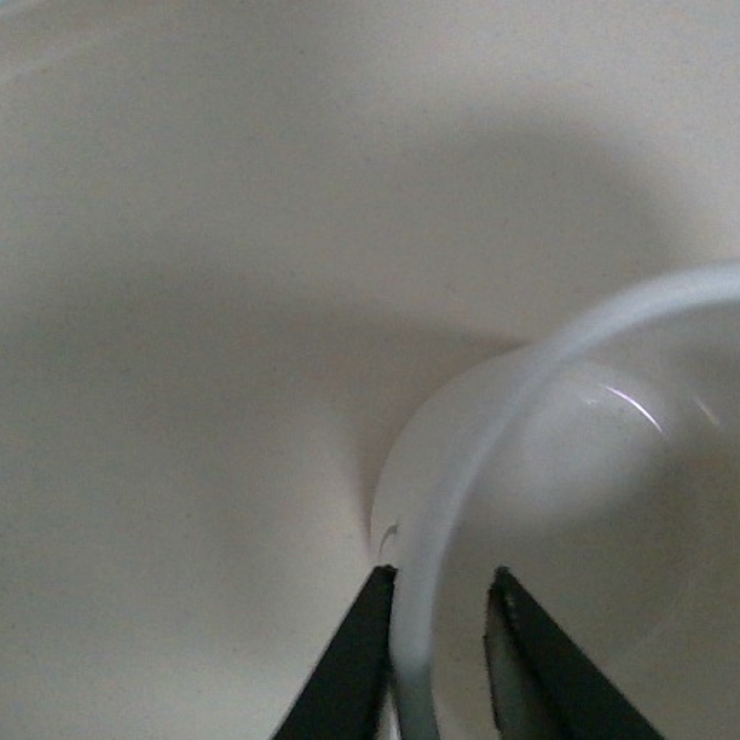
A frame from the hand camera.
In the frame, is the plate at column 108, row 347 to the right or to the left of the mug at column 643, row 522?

left

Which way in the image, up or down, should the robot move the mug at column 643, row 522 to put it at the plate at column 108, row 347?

up

